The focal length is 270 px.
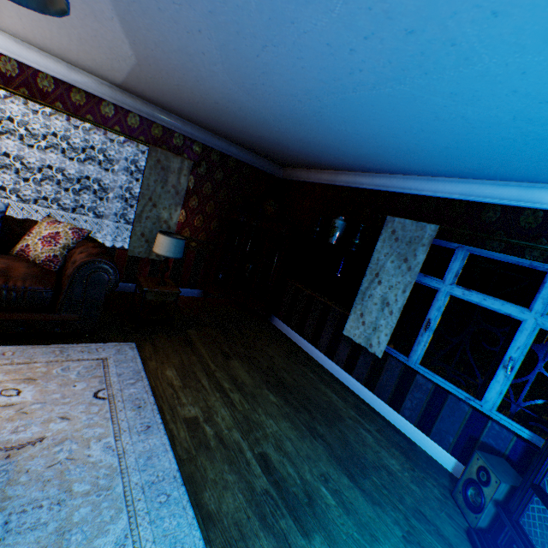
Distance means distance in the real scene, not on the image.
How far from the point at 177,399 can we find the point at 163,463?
0.78m

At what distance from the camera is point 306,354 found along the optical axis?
4.87 meters

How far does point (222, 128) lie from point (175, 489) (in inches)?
180

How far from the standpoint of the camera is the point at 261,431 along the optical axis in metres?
2.82

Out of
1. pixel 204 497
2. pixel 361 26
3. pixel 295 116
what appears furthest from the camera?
pixel 295 116

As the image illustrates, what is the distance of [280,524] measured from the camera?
6.59ft

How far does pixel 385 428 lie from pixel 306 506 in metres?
1.76

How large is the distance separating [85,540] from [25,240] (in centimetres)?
338

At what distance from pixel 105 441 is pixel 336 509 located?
6.40 ft

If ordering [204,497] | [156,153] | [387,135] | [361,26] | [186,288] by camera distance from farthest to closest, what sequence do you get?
[186,288] > [156,153] > [387,135] > [204,497] > [361,26]

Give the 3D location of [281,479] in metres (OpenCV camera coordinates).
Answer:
(0.06, 1.77, 2.36)

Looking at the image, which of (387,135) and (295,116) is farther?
(295,116)

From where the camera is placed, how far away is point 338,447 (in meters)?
2.94

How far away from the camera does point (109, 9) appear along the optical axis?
82.4 inches

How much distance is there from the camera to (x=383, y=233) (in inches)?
157

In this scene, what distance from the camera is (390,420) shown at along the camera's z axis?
3.68 m

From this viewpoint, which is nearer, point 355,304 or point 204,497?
point 204,497

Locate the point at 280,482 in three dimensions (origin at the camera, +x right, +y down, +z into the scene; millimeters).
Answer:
(55, 1776, 2334)

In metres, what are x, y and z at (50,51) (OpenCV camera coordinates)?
(-2.79, -2.77, 3.41)

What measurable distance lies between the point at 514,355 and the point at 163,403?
12.1 ft

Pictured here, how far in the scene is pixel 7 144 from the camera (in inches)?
145

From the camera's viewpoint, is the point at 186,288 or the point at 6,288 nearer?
the point at 6,288

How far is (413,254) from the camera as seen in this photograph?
3.62 metres
